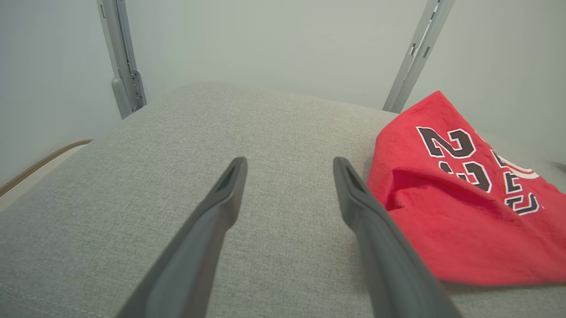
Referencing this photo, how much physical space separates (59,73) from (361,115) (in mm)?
732

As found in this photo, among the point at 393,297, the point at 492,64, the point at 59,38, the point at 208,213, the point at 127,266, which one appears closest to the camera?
the point at 393,297

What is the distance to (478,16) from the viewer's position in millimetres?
621

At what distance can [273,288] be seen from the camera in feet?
0.583

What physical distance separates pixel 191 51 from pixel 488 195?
2.889 ft

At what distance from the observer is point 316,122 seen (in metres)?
0.385

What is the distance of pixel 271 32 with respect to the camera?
0.714m

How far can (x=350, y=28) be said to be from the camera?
0.685 meters

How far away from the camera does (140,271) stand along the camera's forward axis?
173mm

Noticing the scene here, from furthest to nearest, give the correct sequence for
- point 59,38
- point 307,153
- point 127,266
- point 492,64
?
point 492,64, point 59,38, point 307,153, point 127,266

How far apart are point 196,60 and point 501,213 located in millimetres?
888

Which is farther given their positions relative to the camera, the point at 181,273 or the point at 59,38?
the point at 59,38

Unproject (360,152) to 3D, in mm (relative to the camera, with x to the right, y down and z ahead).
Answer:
(117, 1, 324)

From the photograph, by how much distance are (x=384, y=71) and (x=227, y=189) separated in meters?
0.816

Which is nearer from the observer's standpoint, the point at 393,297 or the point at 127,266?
the point at 393,297

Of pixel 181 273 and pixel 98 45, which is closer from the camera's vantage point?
pixel 181 273

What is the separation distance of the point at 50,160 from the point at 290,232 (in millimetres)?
650

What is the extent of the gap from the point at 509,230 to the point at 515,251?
26mm

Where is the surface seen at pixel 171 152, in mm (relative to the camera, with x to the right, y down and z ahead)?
(-141, 1, 274)

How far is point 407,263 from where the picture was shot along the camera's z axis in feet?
0.188

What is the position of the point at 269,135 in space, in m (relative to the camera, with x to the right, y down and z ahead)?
(-0.019, -0.025, 0.330)

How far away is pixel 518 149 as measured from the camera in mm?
448

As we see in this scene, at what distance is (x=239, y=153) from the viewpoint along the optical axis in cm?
28.6
